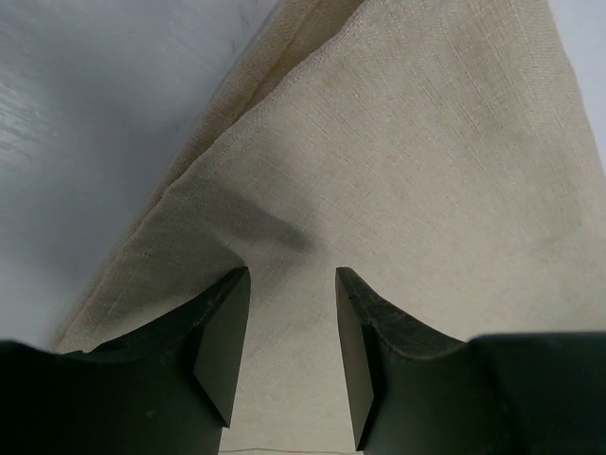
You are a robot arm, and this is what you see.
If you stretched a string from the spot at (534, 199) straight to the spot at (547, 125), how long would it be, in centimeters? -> 4.6
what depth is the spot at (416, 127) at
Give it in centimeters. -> 15.0
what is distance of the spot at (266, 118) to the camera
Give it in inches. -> 4.7
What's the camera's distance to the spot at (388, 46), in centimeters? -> 12.7
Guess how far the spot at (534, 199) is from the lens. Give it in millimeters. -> 211
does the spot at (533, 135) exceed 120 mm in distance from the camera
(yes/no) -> yes
